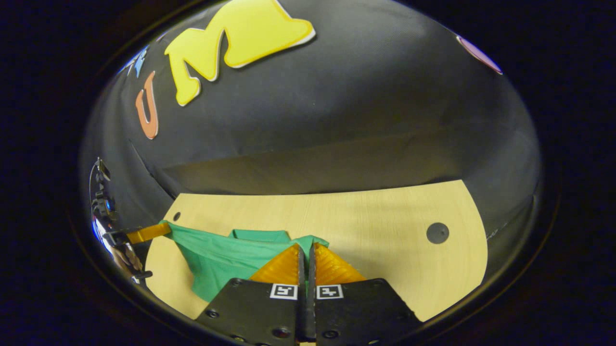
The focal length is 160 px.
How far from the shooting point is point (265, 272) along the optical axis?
0.308 feet

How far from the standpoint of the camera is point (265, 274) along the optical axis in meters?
0.092
